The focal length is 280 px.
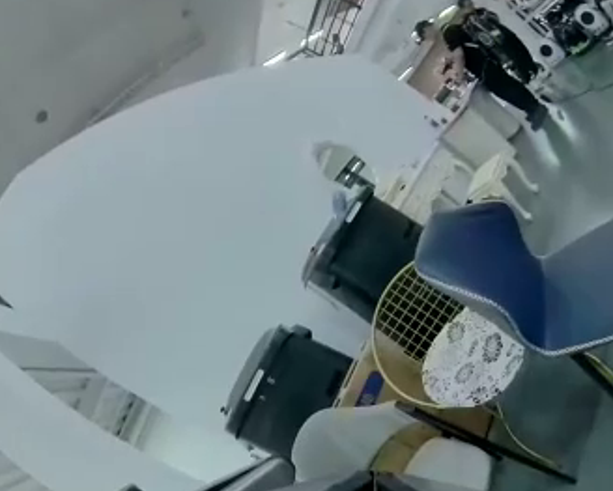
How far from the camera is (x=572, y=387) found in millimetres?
639

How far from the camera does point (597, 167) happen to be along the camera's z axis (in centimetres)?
120.8

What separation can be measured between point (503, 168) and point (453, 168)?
600 mm

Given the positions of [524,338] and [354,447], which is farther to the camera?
[354,447]

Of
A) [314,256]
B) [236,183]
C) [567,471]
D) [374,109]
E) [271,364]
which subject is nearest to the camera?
[567,471]

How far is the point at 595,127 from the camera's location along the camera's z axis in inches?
56.23

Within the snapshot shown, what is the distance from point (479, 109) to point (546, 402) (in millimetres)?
2958

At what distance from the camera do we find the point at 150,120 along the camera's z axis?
2400mm

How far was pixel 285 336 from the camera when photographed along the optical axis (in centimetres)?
117.7

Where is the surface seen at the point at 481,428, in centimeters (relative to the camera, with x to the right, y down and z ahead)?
(73.2, 75.2, 86.6)

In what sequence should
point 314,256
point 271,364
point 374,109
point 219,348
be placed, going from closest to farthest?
point 271,364 < point 314,256 < point 219,348 < point 374,109

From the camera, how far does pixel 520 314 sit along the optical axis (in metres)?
0.510

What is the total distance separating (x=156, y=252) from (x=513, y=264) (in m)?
2.039

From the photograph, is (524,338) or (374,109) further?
(374,109)

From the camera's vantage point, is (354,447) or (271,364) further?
(271,364)

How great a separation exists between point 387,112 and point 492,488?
3.210m

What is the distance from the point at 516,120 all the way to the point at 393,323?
3207mm

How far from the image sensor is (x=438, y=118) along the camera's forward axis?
2.924 m

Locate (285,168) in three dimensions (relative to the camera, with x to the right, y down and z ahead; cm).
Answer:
(-17.7, -61.1, 236.9)

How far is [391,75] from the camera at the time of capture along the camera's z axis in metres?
3.193

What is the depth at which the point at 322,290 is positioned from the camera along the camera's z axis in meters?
1.582

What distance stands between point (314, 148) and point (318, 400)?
2.063 m

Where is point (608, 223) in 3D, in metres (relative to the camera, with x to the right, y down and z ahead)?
(0.806, -0.136, 0.532)
